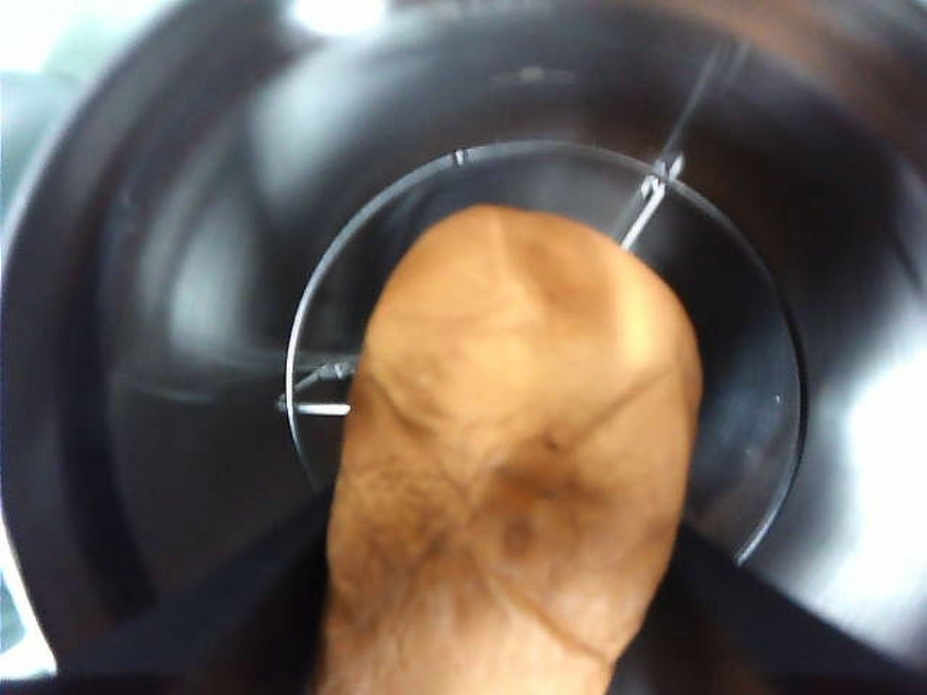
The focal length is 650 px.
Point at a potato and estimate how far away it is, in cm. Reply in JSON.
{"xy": [516, 462], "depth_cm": 8.6}
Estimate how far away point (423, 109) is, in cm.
15.4
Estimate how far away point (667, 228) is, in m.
0.17
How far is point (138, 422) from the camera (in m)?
0.15
